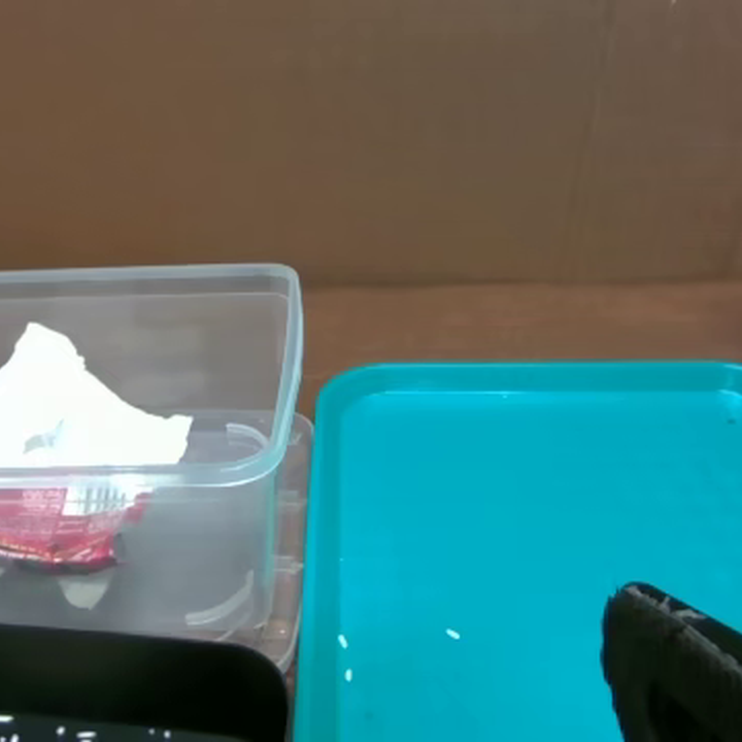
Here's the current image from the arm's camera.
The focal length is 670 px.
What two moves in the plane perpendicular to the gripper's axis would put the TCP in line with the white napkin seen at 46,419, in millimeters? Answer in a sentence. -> To line the gripper up with the white napkin seen at 46,419 in its own frame, it should move 130 millimetres to the left and 107 millimetres down.
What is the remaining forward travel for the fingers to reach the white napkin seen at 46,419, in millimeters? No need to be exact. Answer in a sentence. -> Along the tool axis, the white napkin seen at 46,419 sits beyond the tool tip by 238 millimetres.
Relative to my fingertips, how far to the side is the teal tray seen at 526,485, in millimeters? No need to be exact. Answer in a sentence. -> With respect to the gripper tips, the lateral displacement of the teal tray is 128 millimetres to the right.
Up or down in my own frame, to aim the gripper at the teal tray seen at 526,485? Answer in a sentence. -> To aim directly at the teal tray seen at 526,485, the end effector must shift, in its own frame, down.
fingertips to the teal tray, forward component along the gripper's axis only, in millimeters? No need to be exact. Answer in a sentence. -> Moving straight along its axis, the tool tip reaches the level of the teal tray after 227 millimetres.
